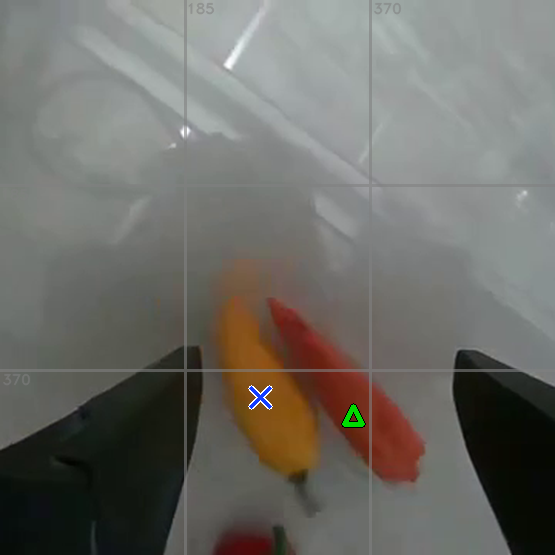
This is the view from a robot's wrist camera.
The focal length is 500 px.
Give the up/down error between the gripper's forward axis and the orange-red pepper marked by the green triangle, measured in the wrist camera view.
down by 0.7 inches
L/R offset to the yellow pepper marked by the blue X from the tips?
left by 0.6 inches
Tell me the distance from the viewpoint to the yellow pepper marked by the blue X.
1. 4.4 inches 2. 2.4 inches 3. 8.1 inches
1
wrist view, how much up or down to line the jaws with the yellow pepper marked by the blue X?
down by 0.3 inches
